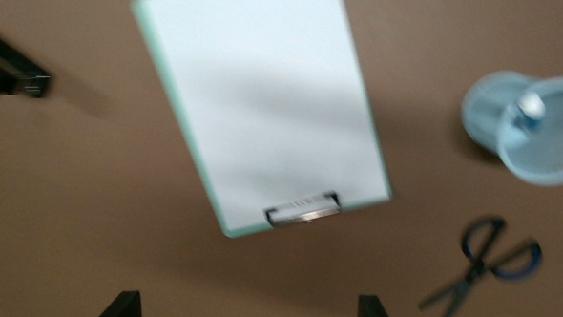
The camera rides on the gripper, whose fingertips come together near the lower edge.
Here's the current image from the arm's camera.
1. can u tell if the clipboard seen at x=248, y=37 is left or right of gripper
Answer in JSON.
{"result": "left"}
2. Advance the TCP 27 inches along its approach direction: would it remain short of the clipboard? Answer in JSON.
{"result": false}
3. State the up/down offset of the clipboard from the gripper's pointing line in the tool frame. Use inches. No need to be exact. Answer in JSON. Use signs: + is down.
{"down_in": -7}
